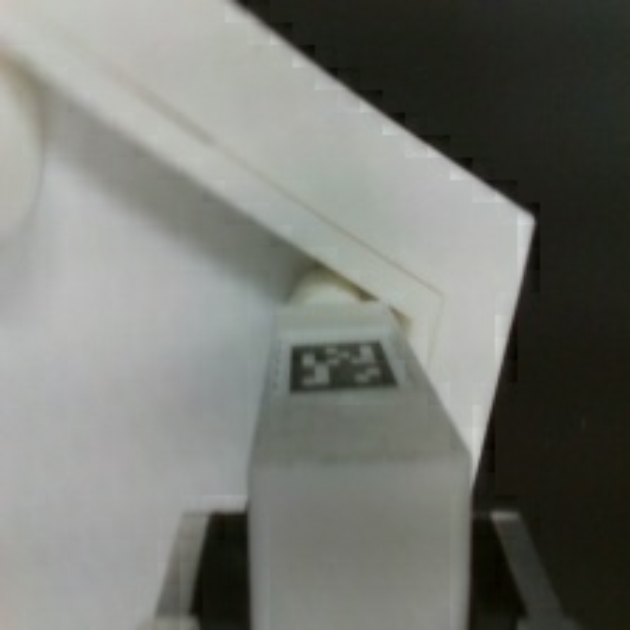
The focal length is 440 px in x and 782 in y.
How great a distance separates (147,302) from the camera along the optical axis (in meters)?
0.152

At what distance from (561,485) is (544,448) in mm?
11

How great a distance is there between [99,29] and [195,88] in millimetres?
26

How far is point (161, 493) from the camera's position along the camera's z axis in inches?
6.29

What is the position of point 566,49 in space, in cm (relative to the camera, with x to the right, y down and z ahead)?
(8.2, -4.9, 14.8)

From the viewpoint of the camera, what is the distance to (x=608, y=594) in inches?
6.70

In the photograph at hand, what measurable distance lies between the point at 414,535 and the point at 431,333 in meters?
0.069

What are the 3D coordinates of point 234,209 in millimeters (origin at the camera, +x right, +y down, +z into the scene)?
(-29, -19, 150)

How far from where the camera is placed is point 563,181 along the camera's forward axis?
15.3cm

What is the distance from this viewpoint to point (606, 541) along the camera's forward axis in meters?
0.168

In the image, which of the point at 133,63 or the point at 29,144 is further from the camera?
the point at 29,144

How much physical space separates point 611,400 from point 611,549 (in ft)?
0.110

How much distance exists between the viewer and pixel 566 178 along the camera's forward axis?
0.502 feet

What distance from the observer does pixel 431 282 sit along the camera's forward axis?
12.6 centimetres

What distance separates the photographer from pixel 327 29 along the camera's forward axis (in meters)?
0.145

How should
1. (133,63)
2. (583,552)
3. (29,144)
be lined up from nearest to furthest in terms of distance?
(133,63)
(29,144)
(583,552)

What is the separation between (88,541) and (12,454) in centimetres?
3.1

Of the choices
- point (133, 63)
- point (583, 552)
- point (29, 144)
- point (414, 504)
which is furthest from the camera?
point (583, 552)

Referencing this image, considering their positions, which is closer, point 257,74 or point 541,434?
point 257,74

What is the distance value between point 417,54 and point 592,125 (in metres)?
0.061

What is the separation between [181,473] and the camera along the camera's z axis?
0.159m

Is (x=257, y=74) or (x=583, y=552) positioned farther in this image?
(x=583, y=552)

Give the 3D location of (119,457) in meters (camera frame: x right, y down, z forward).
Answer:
(-0.071, 0.029, 0.158)
